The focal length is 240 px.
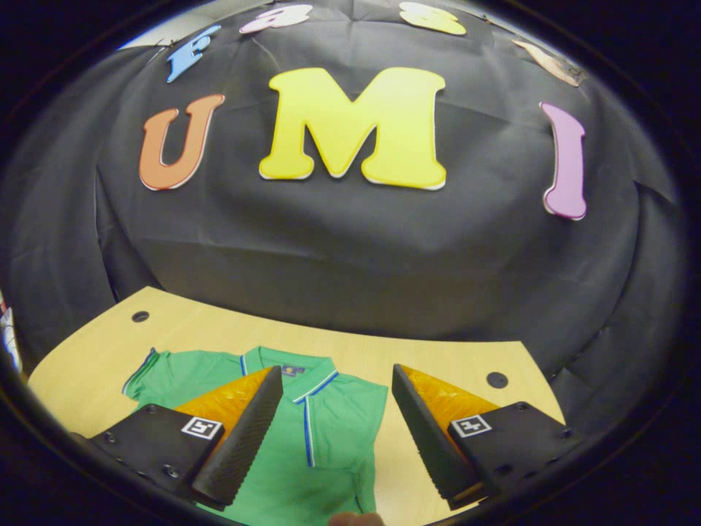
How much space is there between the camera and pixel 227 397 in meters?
0.089

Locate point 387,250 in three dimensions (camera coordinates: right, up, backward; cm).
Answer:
(6.7, 2.6, -42.1)

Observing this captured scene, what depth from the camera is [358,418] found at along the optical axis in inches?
10.94

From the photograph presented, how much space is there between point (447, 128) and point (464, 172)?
9.7cm

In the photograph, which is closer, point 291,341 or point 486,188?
point 486,188

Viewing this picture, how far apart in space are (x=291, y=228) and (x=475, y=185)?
352 millimetres

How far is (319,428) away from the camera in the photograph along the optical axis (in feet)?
0.832

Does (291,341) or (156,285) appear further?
(156,285)

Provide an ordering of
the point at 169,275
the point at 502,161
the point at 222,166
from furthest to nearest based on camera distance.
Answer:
the point at 169,275, the point at 222,166, the point at 502,161

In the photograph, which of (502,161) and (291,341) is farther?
(291,341)

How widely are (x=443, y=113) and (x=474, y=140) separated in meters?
0.077

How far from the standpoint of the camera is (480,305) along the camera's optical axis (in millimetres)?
439

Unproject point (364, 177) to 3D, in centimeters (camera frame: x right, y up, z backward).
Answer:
(2.6, 16.7, -38.1)

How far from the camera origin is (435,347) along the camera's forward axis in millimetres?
460

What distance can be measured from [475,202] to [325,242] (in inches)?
11.47

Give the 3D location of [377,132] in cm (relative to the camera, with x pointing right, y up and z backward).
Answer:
(5.1, 25.7, -34.7)

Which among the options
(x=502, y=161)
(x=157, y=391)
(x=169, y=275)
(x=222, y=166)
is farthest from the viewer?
(x=169, y=275)

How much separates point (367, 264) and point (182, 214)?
0.446 m

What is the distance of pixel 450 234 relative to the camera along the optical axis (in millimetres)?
392

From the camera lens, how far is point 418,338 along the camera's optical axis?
49.4 cm

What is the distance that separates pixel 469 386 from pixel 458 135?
51.9 centimetres

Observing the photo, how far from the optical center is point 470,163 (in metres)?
0.340

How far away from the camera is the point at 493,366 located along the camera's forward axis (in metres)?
0.388
